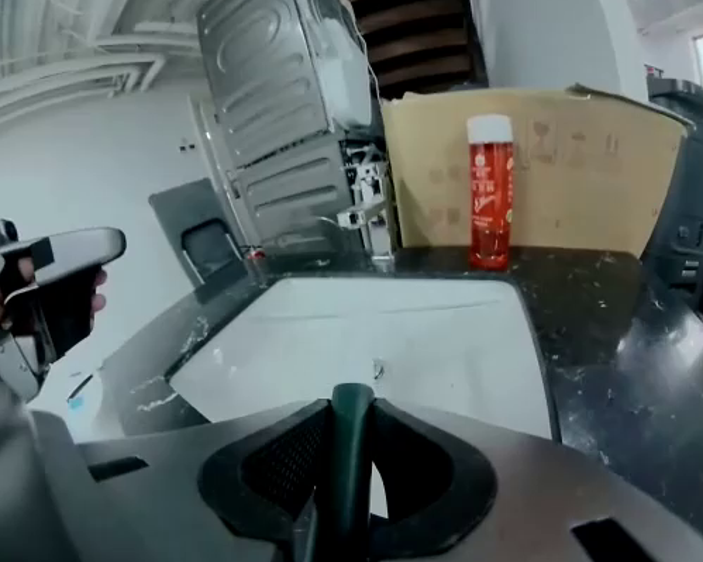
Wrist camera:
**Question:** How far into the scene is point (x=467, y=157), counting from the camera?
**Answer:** Around 11.1 inches.

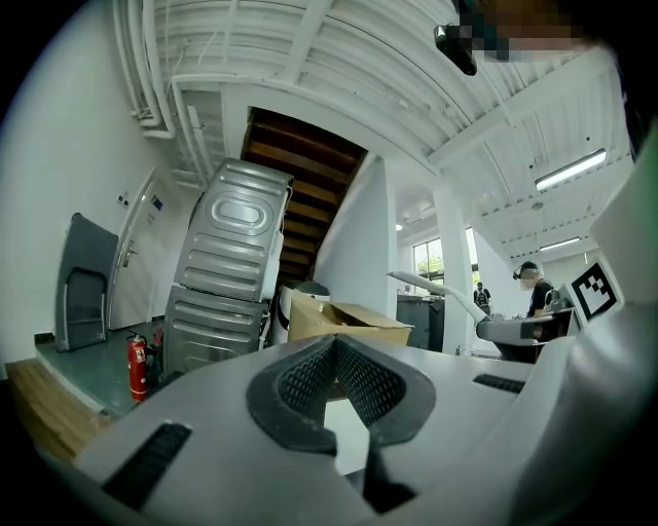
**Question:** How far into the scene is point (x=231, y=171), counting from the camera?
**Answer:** Around 30.8 inches.

